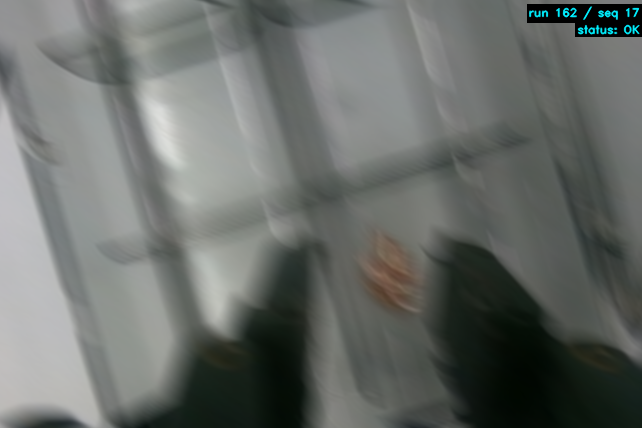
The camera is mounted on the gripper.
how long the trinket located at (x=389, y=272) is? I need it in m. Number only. 0.023
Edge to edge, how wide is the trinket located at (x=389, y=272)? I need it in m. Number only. 0.015
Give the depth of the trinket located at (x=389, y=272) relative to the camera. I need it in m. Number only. 0.154
